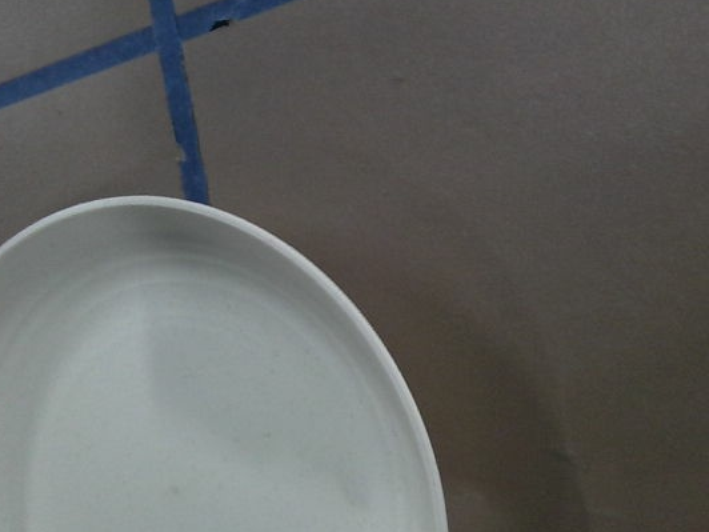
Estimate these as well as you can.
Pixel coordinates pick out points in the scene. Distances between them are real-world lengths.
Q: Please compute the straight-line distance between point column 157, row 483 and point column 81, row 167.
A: 12.0 cm
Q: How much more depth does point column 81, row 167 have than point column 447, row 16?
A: 4.5 cm
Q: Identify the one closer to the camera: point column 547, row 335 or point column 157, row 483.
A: point column 547, row 335
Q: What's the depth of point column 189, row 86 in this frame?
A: 22.1 cm
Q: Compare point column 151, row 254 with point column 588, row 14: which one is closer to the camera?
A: point column 588, row 14
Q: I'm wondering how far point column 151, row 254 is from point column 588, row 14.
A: 16.0 cm
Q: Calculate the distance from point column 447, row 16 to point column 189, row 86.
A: 9.4 cm
